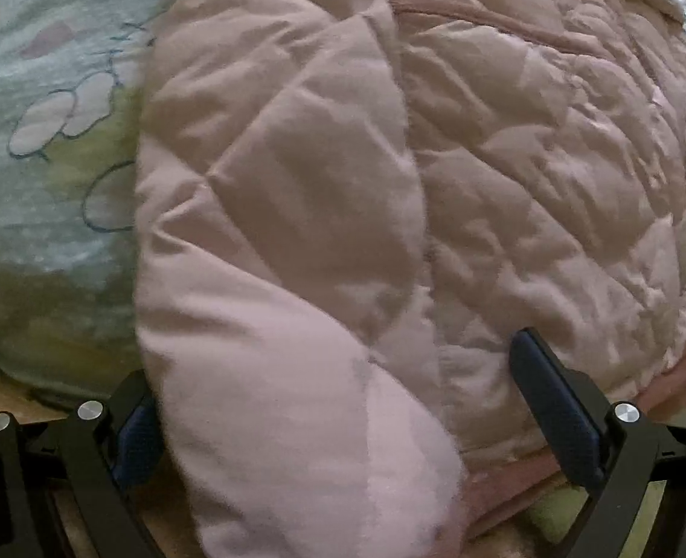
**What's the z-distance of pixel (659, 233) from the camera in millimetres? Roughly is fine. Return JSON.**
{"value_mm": 124}

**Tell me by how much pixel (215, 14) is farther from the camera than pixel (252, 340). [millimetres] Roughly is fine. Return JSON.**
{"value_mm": 21}

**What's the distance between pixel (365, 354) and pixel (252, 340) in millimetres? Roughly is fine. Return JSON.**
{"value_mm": 27}

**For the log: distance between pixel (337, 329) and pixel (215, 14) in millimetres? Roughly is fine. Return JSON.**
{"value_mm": 105}

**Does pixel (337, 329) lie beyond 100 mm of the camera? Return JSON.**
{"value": false}

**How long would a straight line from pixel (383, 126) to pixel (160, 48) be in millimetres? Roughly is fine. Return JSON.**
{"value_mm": 78}

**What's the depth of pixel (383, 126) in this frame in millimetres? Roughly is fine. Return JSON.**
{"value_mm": 93}

